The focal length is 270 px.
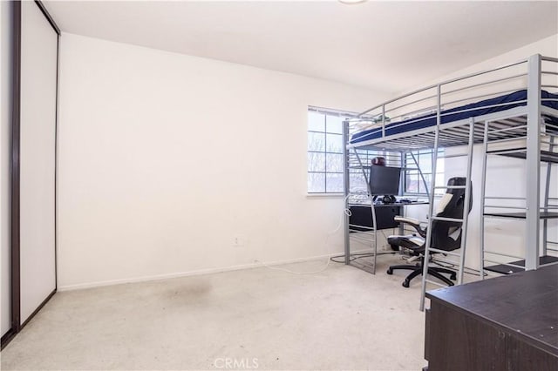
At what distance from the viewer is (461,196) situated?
2.49 metres

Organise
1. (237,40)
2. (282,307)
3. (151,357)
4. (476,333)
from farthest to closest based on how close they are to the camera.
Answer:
(237,40) → (282,307) → (151,357) → (476,333)

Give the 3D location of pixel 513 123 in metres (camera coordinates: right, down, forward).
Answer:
(1.85, -0.49, 2.14)

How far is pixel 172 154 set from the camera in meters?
2.91

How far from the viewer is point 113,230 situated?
8.86 ft

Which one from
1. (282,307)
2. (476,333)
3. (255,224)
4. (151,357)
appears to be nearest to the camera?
(476,333)

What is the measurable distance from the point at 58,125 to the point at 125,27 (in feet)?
3.56

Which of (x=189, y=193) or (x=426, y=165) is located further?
(x=426, y=165)

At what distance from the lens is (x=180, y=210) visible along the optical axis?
116 inches

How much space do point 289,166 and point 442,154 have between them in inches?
80.4

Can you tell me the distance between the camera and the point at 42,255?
2195 millimetres

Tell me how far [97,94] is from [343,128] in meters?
2.72

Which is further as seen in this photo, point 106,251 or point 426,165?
point 426,165

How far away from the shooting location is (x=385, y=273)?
3039 millimetres

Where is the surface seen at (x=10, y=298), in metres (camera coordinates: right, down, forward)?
(-1.72, 0.72, 1.74)

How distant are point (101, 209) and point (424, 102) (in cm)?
413

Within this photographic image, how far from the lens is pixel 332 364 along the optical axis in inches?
58.7

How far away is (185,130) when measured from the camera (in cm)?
296

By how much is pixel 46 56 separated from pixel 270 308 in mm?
2780

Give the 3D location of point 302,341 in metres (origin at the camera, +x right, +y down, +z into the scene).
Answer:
(0.15, 0.98, 1.71)

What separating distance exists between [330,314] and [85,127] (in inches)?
109

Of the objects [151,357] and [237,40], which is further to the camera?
[237,40]

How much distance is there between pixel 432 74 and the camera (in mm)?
3432
